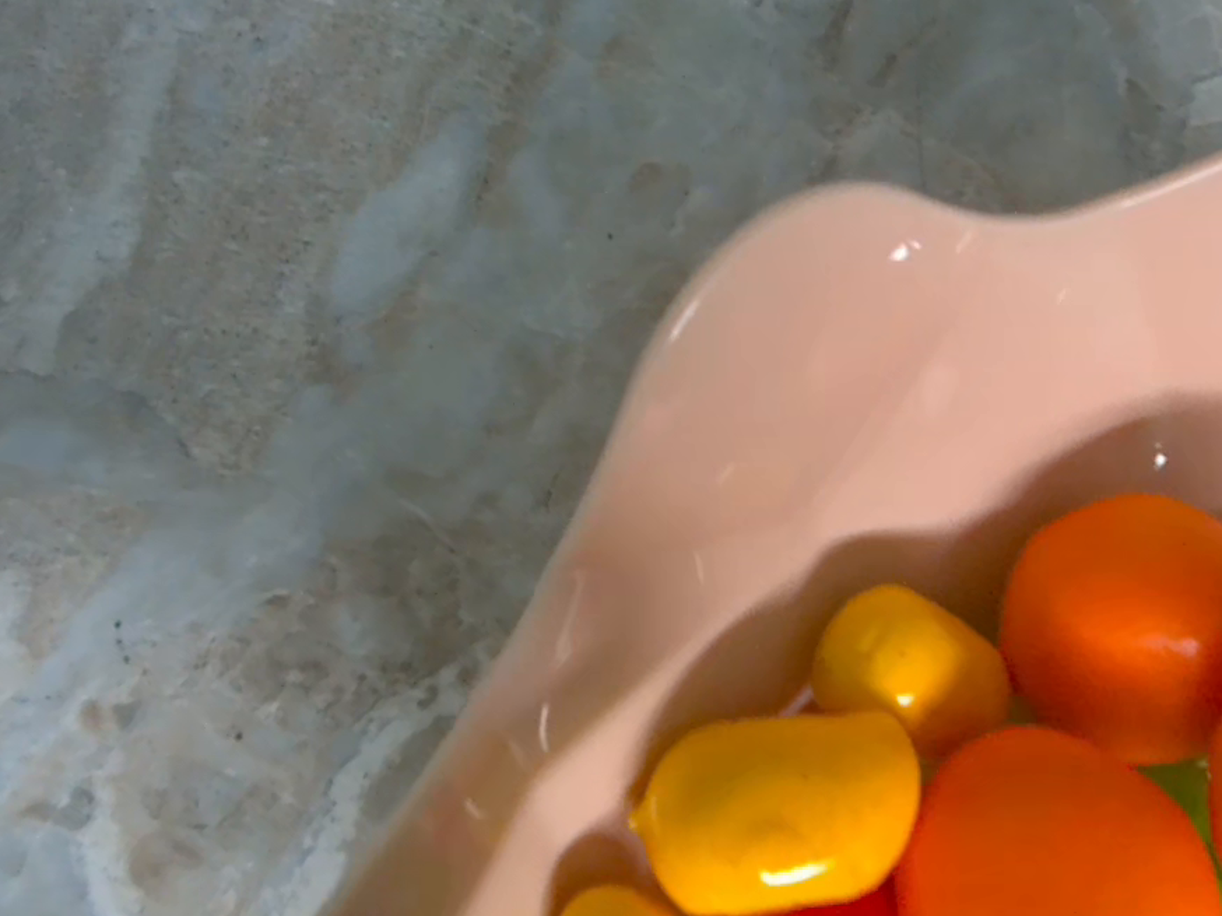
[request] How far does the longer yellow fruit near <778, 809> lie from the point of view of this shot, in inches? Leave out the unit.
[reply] 5.0
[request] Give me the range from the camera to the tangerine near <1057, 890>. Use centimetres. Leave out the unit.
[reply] 12.4
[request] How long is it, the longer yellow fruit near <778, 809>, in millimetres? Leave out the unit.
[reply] 40
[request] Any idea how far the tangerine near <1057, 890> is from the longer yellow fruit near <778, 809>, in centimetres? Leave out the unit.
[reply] 3.8
